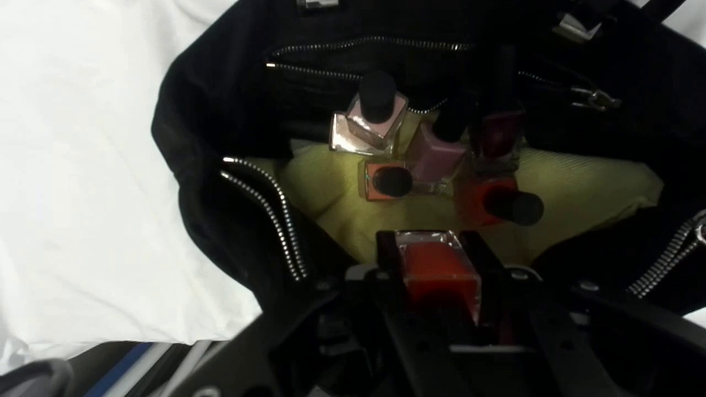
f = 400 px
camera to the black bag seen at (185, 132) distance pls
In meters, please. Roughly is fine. 0.17 m.
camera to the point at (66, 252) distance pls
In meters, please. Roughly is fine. 0.42 m.
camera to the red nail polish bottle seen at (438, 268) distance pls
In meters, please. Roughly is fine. 0.14 m.
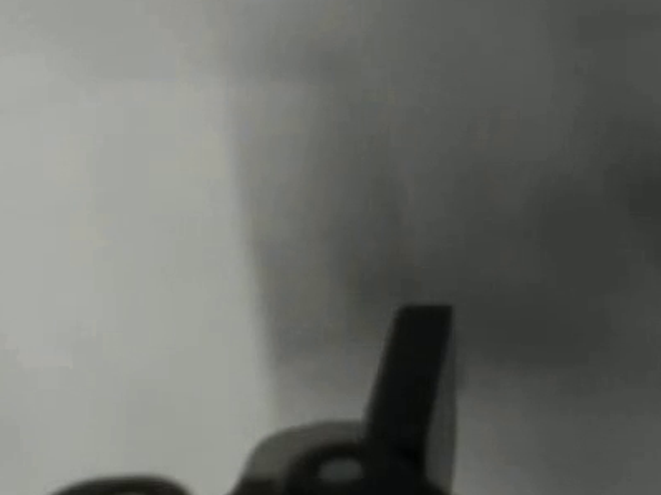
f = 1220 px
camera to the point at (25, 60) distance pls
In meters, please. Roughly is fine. 0.17 m.
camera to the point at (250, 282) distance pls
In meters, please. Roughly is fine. 0.17 m.
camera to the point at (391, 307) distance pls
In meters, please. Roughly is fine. 0.17 m.
